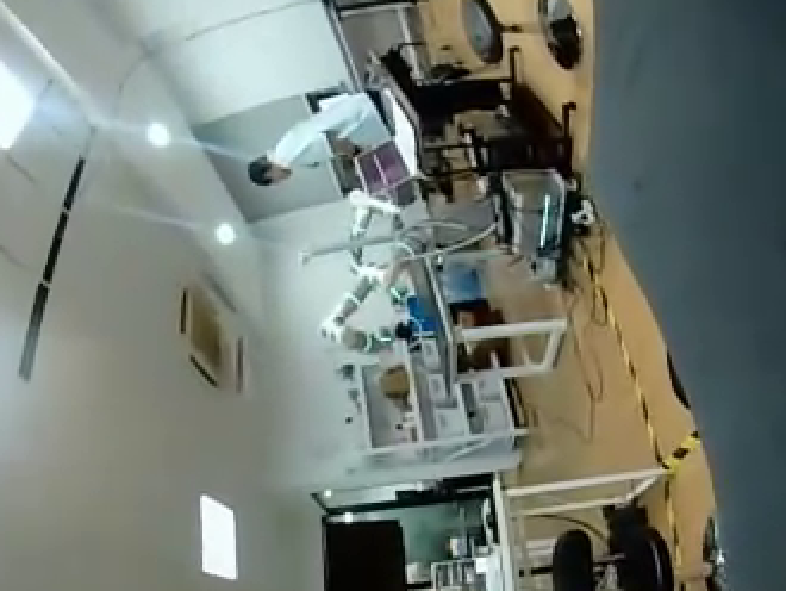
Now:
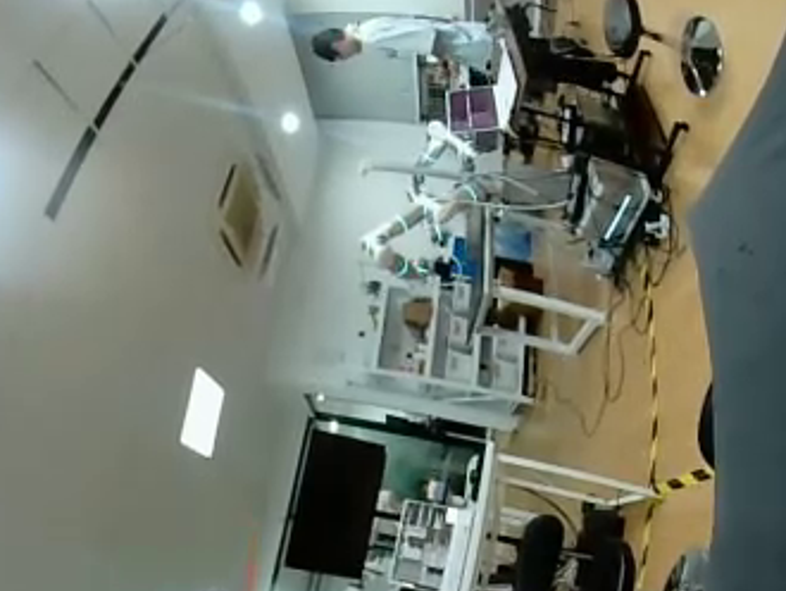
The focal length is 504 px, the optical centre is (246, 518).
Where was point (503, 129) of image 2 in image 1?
[416, 176]
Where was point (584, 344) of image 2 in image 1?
[556, 357]
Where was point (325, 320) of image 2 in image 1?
[310, 416]
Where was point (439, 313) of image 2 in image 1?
[415, 376]
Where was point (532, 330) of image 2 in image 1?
[505, 362]
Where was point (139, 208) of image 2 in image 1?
[106, 352]
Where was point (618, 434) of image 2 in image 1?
[614, 431]
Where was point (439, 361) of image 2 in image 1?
[428, 423]
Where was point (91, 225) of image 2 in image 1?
[65, 377]
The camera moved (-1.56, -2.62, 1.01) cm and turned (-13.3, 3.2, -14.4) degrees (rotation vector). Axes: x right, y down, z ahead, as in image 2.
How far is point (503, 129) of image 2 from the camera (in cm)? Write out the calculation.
Same point in image 1: (416, 176)
Lens distortion: too large to triangulate
Depth by eye ≈ 133.1 cm
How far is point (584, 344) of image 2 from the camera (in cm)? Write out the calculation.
Same point in image 1: (556, 357)
Lens distortion: too large to triangulate
Depth by eye ≈ 244.3 cm
